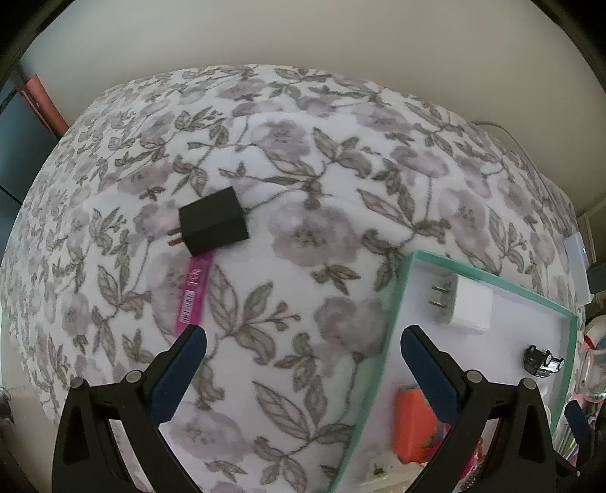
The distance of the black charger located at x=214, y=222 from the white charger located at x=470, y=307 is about 20.0 cm.
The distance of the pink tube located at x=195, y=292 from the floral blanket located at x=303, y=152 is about 16.4 cm.
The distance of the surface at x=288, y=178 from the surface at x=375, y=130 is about 12.3 cm.
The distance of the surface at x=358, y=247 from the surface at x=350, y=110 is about 18.3 cm.
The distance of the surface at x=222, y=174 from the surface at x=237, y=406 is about 20.7 cm.
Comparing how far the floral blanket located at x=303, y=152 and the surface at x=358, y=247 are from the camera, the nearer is the surface at x=358, y=247.
